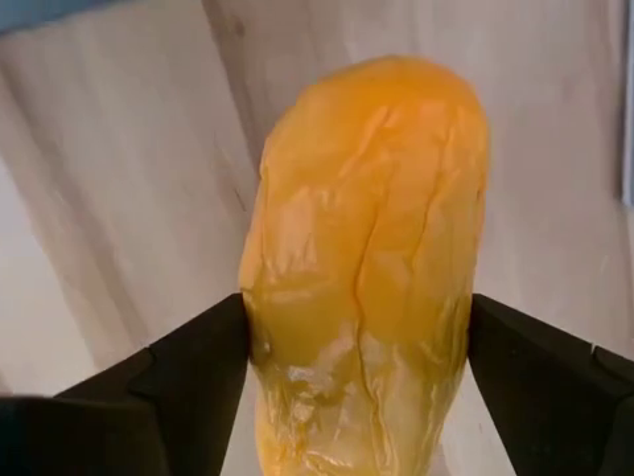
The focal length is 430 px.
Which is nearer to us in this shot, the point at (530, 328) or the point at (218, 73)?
It looks like the point at (530, 328) is nearer.
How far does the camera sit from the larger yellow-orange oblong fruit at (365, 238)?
Looks like 8.3 cm.
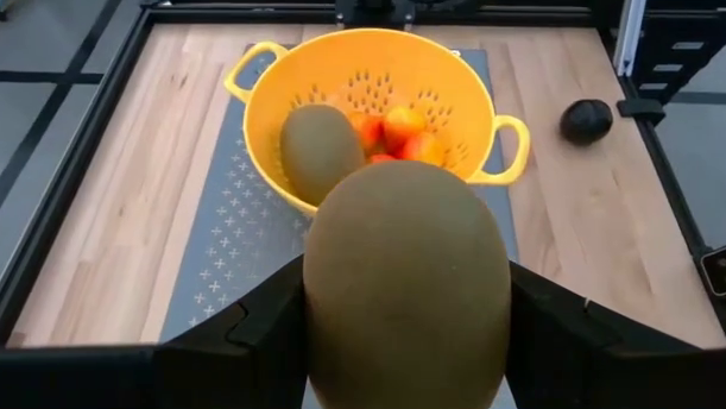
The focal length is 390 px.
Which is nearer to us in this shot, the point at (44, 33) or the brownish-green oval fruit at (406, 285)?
It looks like the brownish-green oval fruit at (406, 285) is nearer.
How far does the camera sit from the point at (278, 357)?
Looks like 7.1 cm.
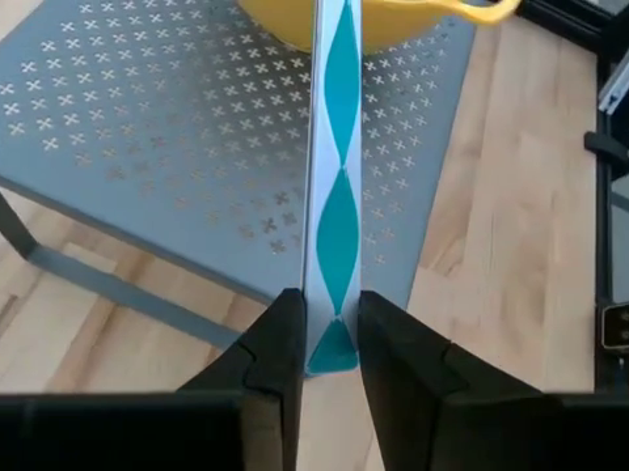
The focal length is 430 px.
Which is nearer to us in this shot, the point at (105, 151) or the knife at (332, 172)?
It looks like the knife at (332, 172) is nearer.
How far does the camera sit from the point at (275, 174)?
Looks like 20.8 cm.
